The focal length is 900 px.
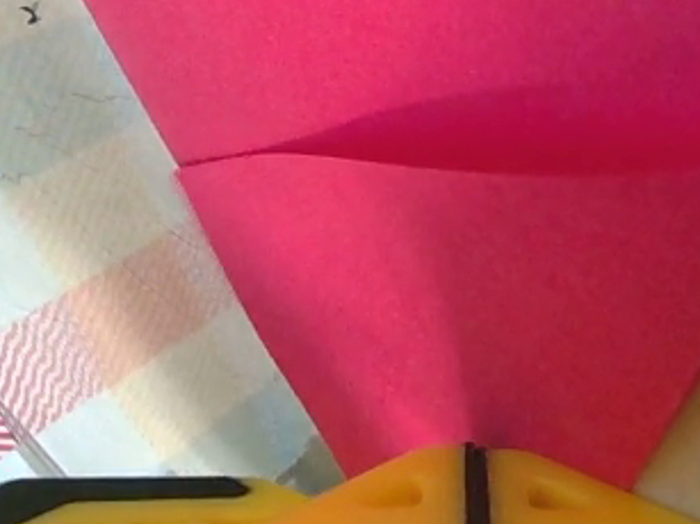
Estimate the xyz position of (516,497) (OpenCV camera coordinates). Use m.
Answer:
(0.015, 0.021, 0.080)

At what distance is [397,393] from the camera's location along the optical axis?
10.3 centimetres

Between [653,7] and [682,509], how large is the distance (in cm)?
4.6

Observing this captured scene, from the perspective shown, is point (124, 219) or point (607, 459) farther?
point (124, 219)

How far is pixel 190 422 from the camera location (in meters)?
0.207

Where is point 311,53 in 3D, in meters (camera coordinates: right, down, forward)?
(-0.003, -0.018, 0.077)

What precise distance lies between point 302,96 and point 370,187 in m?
0.011

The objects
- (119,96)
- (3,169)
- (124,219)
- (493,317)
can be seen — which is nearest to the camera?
(493,317)

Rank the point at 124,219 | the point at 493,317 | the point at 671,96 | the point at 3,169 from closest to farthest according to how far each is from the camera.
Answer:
the point at 671,96 → the point at 493,317 → the point at 124,219 → the point at 3,169

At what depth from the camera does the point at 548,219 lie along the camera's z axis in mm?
63

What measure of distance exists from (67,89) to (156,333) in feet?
0.197

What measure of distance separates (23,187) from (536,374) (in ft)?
0.526

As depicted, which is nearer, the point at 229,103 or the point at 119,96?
the point at 229,103

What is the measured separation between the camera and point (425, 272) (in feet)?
0.269

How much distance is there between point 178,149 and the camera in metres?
0.118

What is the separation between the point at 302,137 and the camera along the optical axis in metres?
0.088

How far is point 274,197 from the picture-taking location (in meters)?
0.100

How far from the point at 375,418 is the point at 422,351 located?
24mm

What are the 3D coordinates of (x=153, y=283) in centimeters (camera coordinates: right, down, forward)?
(-3.5, 0.3, 16.8)

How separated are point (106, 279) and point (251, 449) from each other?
48mm

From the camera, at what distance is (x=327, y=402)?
124 millimetres

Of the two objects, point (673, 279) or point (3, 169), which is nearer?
point (673, 279)

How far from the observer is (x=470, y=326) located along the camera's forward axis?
0.265ft
